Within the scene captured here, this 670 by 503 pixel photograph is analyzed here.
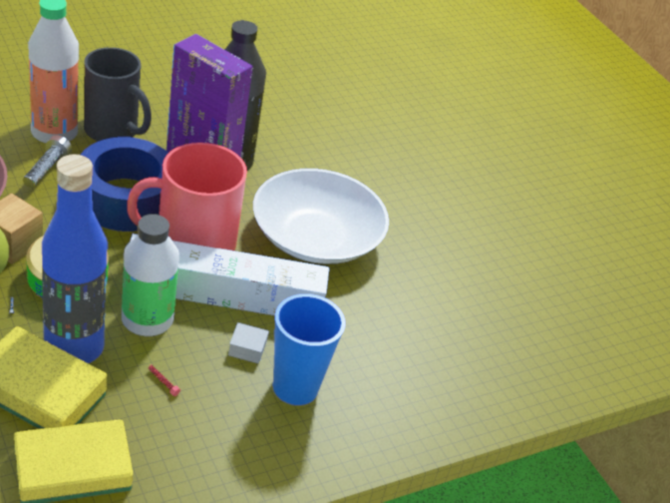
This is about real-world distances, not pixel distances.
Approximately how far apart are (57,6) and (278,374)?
50.1cm

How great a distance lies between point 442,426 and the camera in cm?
109.1

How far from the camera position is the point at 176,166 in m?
1.197

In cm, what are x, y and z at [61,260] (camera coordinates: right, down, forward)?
(-24.9, 0.9, 97.5)

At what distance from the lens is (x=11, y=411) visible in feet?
3.316

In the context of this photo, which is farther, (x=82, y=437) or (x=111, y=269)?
(x=111, y=269)

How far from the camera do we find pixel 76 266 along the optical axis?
978mm

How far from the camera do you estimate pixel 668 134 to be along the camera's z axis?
1559 mm

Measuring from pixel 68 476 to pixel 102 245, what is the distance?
8.28 inches

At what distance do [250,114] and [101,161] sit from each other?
0.184m

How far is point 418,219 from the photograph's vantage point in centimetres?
132.7

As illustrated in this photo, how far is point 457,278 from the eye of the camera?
1.258 m

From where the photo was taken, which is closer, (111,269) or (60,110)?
(111,269)

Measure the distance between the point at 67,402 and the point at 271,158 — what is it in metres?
0.485

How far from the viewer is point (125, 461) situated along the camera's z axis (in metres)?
0.966

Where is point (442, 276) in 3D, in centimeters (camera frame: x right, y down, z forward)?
(12.4, 2.9, 125.7)

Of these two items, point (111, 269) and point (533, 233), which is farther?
point (533, 233)
